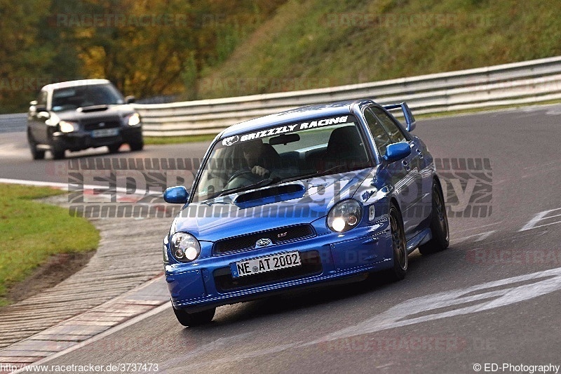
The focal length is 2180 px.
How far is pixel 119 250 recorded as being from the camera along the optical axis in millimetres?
24484

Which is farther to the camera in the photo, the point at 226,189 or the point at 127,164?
the point at 127,164

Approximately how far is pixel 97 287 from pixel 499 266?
5809 mm

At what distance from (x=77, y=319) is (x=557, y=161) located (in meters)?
11.2

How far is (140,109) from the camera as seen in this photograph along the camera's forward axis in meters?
60.7

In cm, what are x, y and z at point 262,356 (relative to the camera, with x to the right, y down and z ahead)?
(-11, 101, 1296)

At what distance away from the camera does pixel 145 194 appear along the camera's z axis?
33.4 m

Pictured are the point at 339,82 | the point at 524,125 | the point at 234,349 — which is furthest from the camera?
the point at 339,82

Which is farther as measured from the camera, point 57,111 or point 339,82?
point 339,82

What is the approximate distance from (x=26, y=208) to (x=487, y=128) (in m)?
10.7

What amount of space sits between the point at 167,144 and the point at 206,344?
127 ft

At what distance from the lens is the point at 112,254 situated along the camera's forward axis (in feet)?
79.1

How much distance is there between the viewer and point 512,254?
55.2 ft

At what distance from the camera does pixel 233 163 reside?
707 inches

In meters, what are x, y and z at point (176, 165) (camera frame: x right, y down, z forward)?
(-1.93, -0.39, 40.25)

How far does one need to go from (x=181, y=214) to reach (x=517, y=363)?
269 inches

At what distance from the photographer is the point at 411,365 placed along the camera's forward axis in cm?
1115

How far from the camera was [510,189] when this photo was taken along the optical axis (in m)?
25.5

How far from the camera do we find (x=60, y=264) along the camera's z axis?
23.7 metres

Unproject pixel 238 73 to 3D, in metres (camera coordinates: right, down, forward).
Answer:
(-1.49, -3.98, 76.25)

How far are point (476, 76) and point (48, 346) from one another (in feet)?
108

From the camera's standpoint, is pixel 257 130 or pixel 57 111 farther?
pixel 57 111

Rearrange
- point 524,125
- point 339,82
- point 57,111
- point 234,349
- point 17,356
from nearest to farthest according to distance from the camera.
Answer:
1. point 234,349
2. point 17,356
3. point 524,125
4. point 57,111
5. point 339,82
